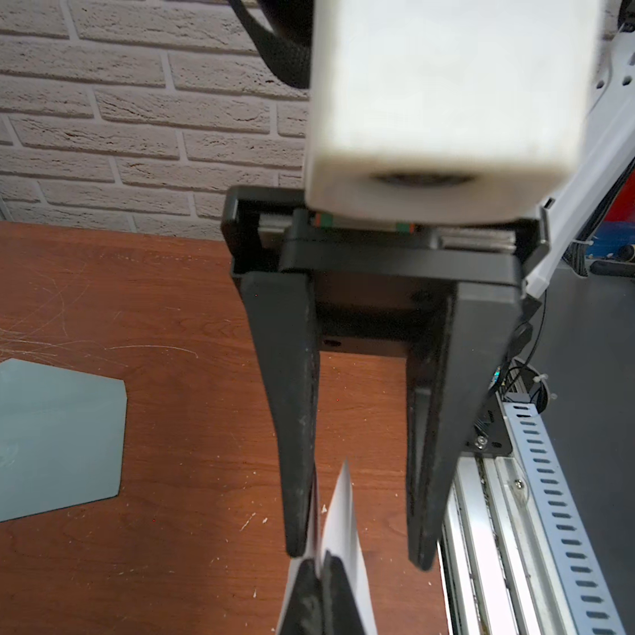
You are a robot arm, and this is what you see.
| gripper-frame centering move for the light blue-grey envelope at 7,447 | left 31 cm and down 16 cm |
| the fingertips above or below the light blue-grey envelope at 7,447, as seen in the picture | below |
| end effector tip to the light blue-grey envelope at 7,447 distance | 43 cm |
